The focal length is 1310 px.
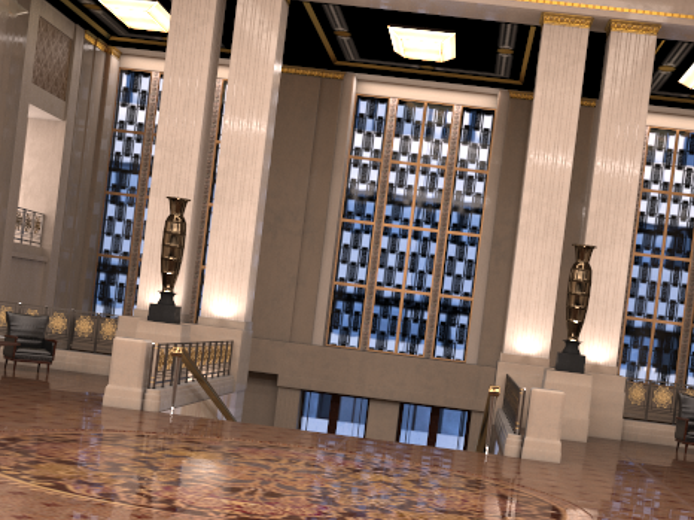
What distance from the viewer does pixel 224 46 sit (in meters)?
27.1

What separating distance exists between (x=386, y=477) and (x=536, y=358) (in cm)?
890

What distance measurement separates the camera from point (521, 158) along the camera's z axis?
26965mm

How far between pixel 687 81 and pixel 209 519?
18.1 m

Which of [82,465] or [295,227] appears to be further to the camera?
[295,227]

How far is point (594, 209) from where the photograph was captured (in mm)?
20098

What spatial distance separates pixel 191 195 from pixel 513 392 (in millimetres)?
6619

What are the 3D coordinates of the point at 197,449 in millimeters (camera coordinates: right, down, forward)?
(-1375, 1743, 12024)

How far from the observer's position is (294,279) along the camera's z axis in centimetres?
2723

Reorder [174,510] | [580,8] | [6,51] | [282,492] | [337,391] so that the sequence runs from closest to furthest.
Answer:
[174,510]
[282,492]
[580,8]
[6,51]
[337,391]

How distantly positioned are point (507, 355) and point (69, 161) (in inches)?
418

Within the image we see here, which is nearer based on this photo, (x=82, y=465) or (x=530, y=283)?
(x=82, y=465)

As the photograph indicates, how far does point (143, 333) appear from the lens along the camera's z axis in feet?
62.4

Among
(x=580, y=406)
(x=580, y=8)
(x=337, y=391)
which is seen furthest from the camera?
(x=337, y=391)

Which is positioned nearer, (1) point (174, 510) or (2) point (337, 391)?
(1) point (174, 510)

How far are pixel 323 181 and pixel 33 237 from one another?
5946 mm

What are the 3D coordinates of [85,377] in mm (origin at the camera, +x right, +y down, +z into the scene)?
(-3873, 1755, 19511)

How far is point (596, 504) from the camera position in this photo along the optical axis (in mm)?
11284

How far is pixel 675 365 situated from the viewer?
2706 cm

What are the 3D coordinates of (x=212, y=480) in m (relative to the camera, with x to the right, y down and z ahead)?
(-1.04, 1.70, 10.04)

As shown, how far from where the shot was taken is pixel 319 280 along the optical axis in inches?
1073

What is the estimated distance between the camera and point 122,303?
28.2 metres

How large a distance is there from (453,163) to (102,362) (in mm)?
10058
